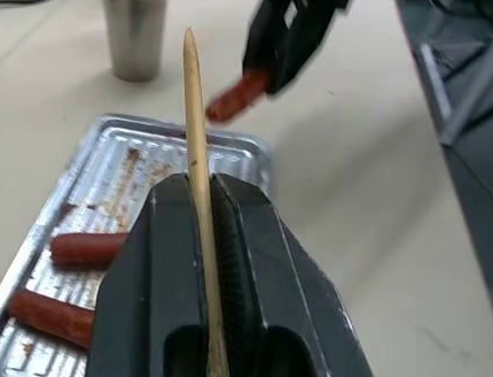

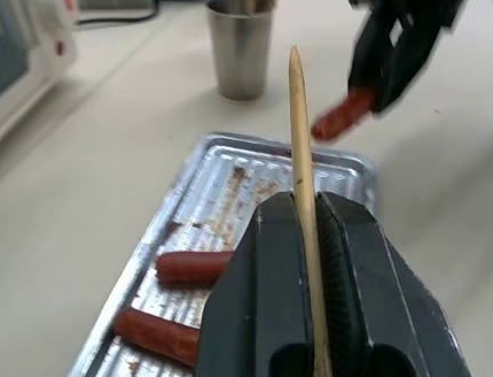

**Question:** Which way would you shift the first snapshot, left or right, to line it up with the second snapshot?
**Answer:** right

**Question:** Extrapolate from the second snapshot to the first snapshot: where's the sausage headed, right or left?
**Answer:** left

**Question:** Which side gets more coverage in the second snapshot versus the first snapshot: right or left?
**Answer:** left

